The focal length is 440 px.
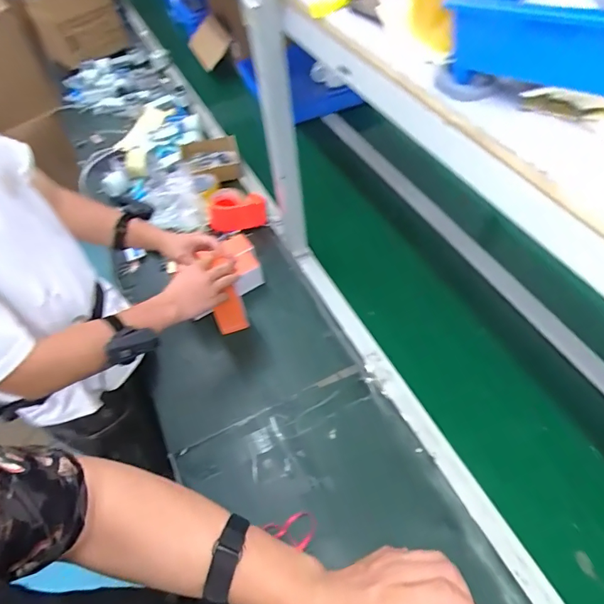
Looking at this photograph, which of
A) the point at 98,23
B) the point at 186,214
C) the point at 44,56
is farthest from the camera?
the point at 44,56

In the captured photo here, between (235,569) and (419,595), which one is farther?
(235,569)

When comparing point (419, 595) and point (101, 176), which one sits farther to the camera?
point (101, 176)

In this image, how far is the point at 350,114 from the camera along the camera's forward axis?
4.676 feet

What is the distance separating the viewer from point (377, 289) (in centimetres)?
106.6

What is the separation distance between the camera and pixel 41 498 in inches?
12.49

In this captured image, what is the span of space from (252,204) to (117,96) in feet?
3.137

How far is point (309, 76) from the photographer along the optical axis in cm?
146.2

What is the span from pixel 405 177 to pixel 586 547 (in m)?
1.364

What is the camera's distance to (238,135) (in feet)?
5.071

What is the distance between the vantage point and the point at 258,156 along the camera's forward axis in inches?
63.08

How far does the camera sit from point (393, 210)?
101.4 centimetres

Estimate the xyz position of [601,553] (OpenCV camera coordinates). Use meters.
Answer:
(0.450, 0.377, 0.656)

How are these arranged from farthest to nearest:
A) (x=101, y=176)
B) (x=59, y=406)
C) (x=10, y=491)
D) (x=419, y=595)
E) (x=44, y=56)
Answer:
(x=44, y=56) > (x=101, y=176) > (x=59, y=406) > (x=419, y=595) > (x=10, y=491)

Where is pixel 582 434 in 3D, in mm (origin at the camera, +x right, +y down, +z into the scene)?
(490, 231, 763)

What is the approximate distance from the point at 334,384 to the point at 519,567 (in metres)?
0.407

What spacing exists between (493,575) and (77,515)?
1.972 feet

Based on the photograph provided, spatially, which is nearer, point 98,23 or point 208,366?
point 208,366

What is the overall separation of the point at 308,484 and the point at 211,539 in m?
0.369

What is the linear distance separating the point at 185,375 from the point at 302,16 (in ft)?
2.270

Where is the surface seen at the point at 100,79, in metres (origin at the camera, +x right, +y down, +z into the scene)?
(-0.755, -0.835, 1.642)

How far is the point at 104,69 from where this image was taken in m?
1.663

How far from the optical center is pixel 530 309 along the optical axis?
1045 mm
